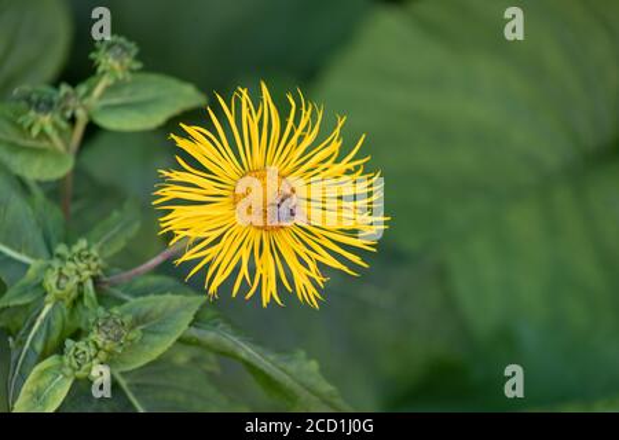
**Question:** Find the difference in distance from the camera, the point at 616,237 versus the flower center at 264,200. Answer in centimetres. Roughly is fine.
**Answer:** Roughly 21 centimetres

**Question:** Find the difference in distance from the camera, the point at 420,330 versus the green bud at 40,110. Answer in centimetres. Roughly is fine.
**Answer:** Roughly 18 centimetres

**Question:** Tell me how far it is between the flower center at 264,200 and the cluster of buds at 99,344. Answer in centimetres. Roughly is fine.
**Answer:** Roughly 7 centimetres

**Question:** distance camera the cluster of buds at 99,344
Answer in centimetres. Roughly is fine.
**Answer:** Roughly 44 centimetres

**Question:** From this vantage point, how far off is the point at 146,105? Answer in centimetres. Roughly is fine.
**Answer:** Roughly 50 centimetres

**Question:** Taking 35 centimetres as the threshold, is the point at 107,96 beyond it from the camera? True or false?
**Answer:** True

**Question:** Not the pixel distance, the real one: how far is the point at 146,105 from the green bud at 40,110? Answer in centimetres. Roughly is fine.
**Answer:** Roughly 4 centimetres

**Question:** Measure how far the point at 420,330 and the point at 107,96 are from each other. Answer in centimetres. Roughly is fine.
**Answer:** Roughly 22 centimetres

